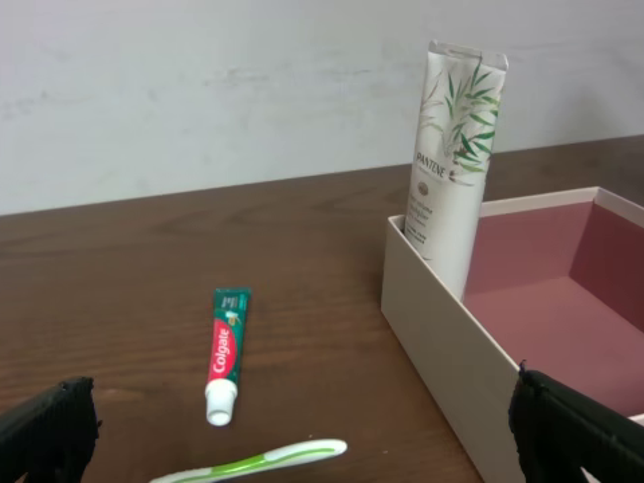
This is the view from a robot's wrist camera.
If two balls were rolled at equal speed straight from the camera, one to the toothbrush at pixel (307,451) and one to the toothpaste tube at pixel (230,297), which object would be hit later, the toothbrush at pixel (307,451) or the toothpaste tube at pixel (230,297)?
The toothpaste tube

Suppose the toothpaste tube at pixel (230,297) were placed in the toothbrush at pixel (307,451)'s spot. Would it appear larger in the camera image than it does now?
Yes

